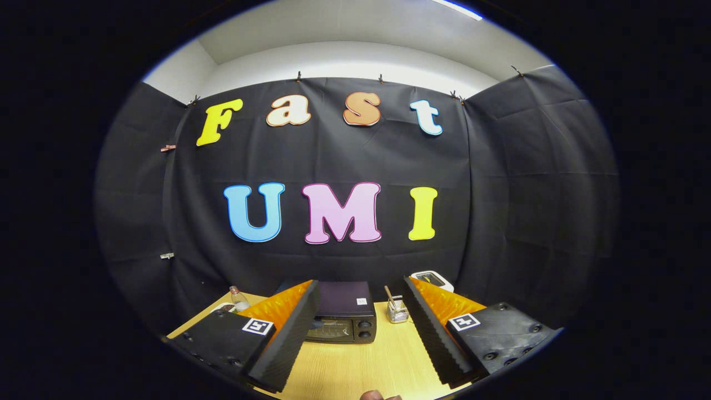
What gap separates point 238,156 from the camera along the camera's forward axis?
76.1cm

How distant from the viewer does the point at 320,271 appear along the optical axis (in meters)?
0.812

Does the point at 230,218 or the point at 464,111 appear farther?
the point at 464,111

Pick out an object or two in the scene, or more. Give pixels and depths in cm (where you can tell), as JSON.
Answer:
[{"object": "bottle", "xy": [238, 299], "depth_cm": 42.5}, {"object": "small wire holder", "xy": [398, 311]}, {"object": "table", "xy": [355, 367]}, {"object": "toaster oven", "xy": [343, 319], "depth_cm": 38.7}]

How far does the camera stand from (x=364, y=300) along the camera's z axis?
496 millimetres

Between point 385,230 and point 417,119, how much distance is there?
0.785m

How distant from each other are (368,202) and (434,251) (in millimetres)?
500

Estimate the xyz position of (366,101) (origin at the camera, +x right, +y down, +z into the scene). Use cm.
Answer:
(3.3, -68.8, 90.2)

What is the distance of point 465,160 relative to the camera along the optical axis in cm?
98.5

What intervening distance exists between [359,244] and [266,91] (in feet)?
3.923

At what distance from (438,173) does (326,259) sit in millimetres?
801

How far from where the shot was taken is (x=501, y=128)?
82.3 centimetres

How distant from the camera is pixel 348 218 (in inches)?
33.05

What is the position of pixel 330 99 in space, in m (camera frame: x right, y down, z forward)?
(-0.174, -0.673, 0.851)

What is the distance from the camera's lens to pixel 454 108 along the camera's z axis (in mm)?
1014

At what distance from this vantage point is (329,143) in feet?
2.766
